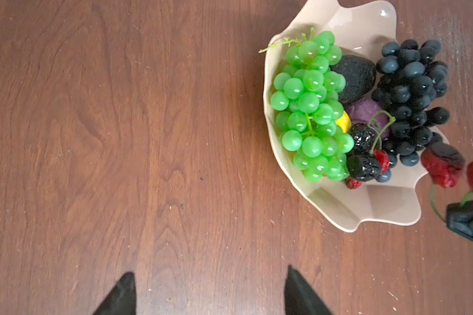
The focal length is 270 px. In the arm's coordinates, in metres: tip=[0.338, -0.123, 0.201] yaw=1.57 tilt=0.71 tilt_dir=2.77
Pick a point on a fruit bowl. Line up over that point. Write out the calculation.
Fruit bowl: pixel (363, 27)
Spot straight below the gripper: (155, 218)
Error right in the picture ≈ 0.240 m
Error up in the picture ≈ 0.208 m
Picture right, in the arm's axes = (cos(yaw), sin(yaw)) = (cos(1.57), sin(1.57)) = (0.001, 1.000)
Picture up, in the arm's axes = (-sin(yaw), cos(yaw)) = (-1.000, 0.001)
Move = error right · picture right + error up · picture up = 0.240 · (0.001, 1.000) + 0.208 · (-1.000, 0.001) = (-0.208, 0.240) m
New position = tip + move = (0.338, -0.123) + (-0.208, 0.240) = (0.130, 0.117) m
Distance to move = √((-0.208)² + 0.240²) = 0.318 m
Lined up to begin with (within 0.02 m)? 0.318 ≥ 0.02, so no
